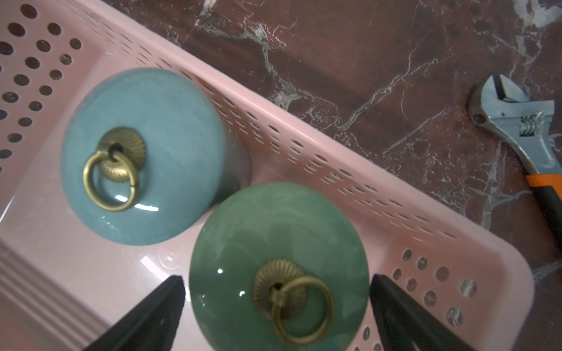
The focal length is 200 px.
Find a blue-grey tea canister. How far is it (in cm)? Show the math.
Position in the image: (155, 158)
Edges: (71, 207), (213, 106)
Size in the image = sqrt((213 - 71)^2 + (207 - 106)^2) = 174 px
Physical size: about 7.7 cm
Depth = focal length * physical size / size in the image = 200 * 7.7 / 174 = 8.9 cm
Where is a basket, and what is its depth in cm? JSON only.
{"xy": [69, 43], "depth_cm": 16.5}
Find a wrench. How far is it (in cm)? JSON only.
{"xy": [508, 99], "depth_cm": 16.3}
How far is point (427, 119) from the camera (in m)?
0.175
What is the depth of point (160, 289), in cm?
8.2
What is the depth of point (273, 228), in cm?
8.1
